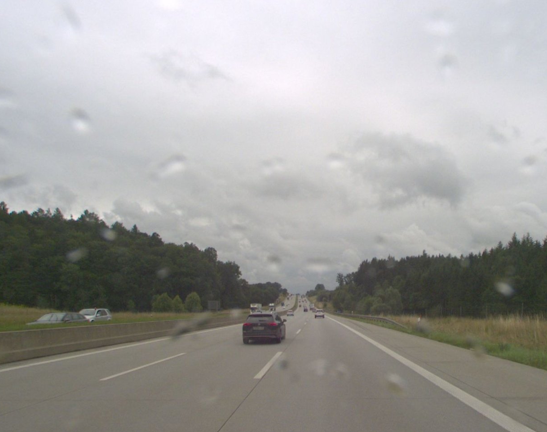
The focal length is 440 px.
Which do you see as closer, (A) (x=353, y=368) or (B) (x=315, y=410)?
(B) (x=315, y=410)

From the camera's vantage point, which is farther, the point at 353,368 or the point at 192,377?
the point at 353,368

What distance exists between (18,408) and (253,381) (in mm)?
4190

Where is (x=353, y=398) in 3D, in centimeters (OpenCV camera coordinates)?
(135, 300, 682)

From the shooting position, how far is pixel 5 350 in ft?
45.6

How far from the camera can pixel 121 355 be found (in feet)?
49.6

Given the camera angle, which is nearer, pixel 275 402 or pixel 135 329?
pixel 275 402

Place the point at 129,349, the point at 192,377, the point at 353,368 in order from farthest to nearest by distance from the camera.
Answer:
the point at 129,349 > the point at 353,368 > the point at 192,377

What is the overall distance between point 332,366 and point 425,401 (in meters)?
4.63

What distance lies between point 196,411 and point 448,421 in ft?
12.1

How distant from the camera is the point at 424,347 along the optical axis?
1571 cm

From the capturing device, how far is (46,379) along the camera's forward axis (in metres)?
9.91

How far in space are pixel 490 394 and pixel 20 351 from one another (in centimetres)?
1432

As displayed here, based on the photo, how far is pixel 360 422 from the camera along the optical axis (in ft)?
17.5

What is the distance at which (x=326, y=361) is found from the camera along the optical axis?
39.4 feet

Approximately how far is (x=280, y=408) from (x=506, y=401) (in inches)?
142

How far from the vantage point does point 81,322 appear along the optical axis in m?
22.2

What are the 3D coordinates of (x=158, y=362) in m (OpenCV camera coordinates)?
(-3.44, 4.33, 12.85)

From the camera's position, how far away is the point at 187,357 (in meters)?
14.0

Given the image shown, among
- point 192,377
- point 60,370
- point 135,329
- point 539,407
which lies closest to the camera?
point 539,407

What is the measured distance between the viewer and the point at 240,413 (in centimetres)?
604

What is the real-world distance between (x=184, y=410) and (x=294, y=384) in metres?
2.72

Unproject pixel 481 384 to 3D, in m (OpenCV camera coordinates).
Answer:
(4.11, 3.21, 7.84)
